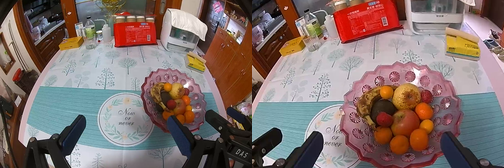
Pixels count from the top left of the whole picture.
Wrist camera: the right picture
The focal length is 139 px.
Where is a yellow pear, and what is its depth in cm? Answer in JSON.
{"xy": [406, 95], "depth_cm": 31.8}
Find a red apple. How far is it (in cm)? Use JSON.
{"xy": [405, 123], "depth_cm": 28.6}
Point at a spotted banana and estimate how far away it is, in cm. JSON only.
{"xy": [366, 100], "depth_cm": 32.5}
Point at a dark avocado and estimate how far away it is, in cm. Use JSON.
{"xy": [381, 109], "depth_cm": 31.8}
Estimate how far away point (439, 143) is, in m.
0.254
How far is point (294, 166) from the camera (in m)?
0.065
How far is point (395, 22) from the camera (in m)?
0.591
